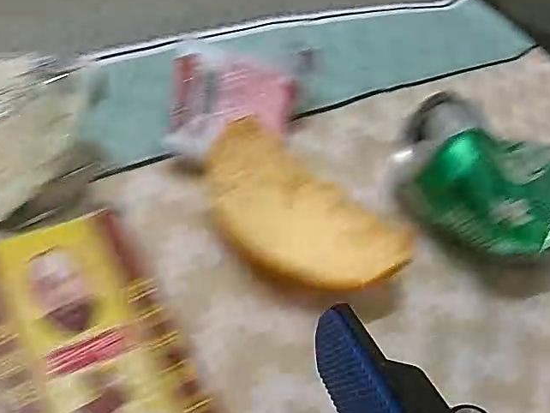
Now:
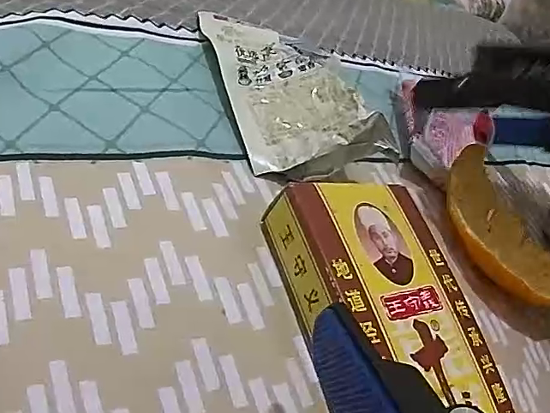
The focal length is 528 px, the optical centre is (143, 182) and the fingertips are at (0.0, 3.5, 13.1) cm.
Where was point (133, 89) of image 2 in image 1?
out of view
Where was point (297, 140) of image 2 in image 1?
[12, 187]
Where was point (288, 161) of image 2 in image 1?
[7, 209]
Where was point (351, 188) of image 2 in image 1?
[38, 235]
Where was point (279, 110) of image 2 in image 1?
out of view
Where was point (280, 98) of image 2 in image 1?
[0, 145]
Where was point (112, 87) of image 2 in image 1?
out of view
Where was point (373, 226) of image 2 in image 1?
[47, 276]
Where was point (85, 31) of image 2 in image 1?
out of view
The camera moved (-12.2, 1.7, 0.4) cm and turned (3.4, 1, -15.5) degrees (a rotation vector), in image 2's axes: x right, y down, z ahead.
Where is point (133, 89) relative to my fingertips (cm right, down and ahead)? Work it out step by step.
In image 1: out of view, so can't triangulate
Estimated depth ≈ 22.0 cm
Right of the camera = (x - centre x) * depth / focal length = (133 - 143) * 22.0 / 528 = -0.4 cm
Down from the camera = (y - centre y) * depth / focal length = (89 - 182) * 22.0 / 528 = -3.9 cm
From the fingertips = (right, down, depth) - fingertips = (-0.4, -3.9, 22.0) - (0.0, 3.5, 13.1) = (-0.4, -7.4, 8.9) cm
Between the fingers? no
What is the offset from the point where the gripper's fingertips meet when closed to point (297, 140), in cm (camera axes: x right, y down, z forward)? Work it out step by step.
In image 1: (12, 187)
Lens distortion: small
Corrected for the turn = (12, 187) rotated by (-3.4, -1, 15.5) degrees = (1, 181)
Shift in x = 1 - 297 = -296 px
Pixels from centre = 1 - 143 = -142 px
Depth = (focal length * move right - pixels from centre * move ahead) / shift = (528 * (-12.2) - (-142) * 0.4) / (-296) = (-6441.6 - (-56.8)) / (-296) = -6384.8 / (-296) = 21.6 cm
Right of the camera ≈ 6.5 cm
Down from the camera ≈ -1.8 cm
From the fingertips = (right, down, depth) - fingertips = (6.5, -1.8, 21.6) - (0.0, 3.5, 13.1) = (6.5, -5.3, 8.5) cm
Between the fingers? no
